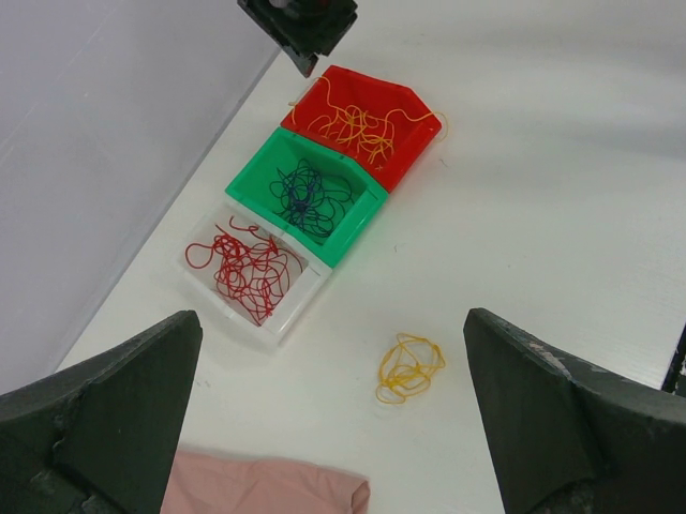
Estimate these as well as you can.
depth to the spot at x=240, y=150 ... 76 centimeters.
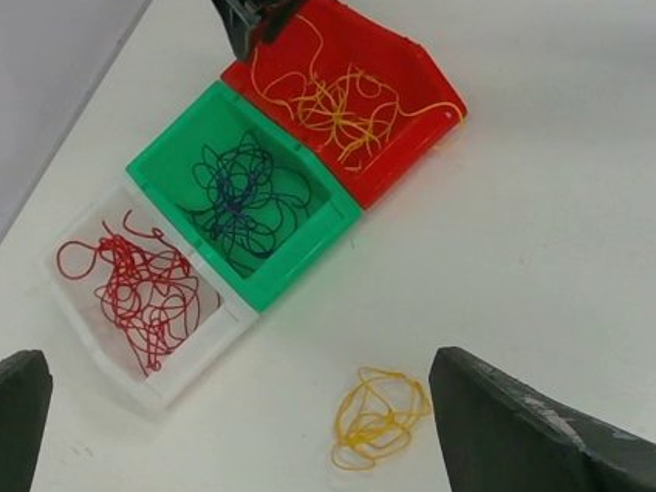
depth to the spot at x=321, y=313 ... 56 centimeters.
